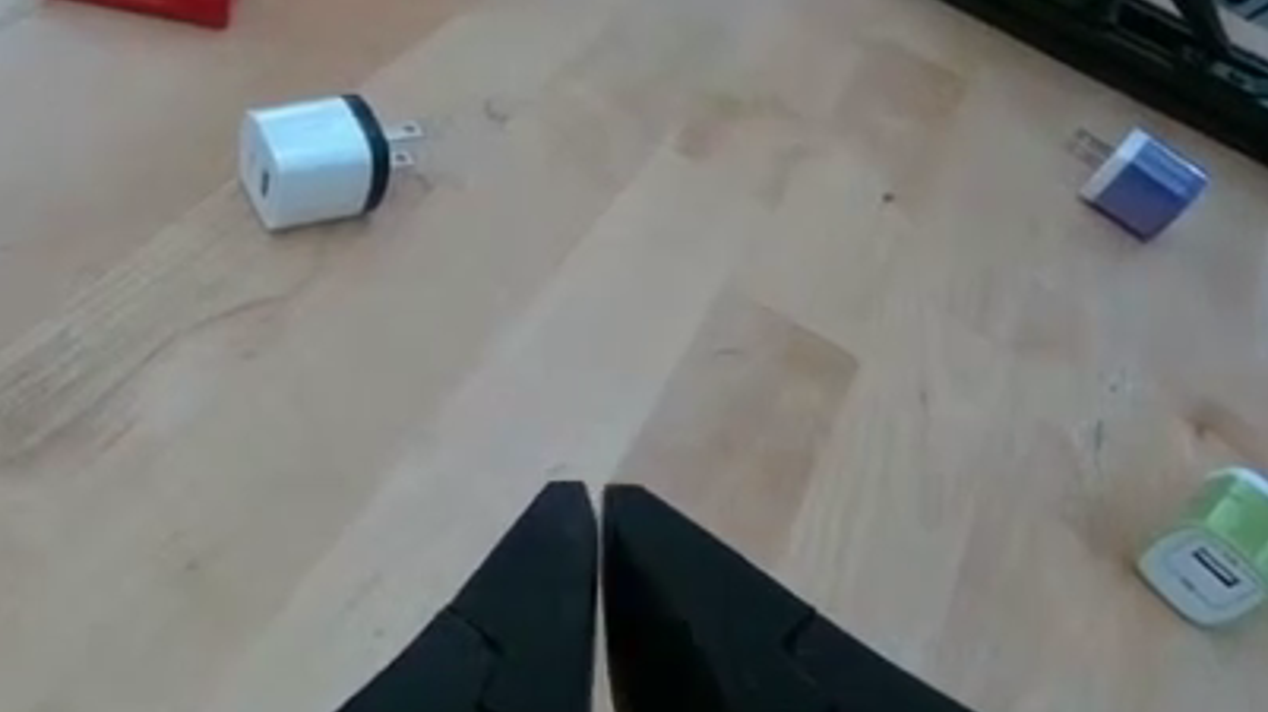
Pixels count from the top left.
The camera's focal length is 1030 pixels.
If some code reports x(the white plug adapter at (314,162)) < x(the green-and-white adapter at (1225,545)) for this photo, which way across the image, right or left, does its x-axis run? right
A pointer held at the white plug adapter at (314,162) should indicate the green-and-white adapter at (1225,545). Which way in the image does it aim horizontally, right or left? right
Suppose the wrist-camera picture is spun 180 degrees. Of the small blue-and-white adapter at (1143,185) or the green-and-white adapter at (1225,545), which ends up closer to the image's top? the green-and-white adapter
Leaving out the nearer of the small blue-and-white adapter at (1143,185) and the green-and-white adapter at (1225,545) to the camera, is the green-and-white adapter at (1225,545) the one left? no
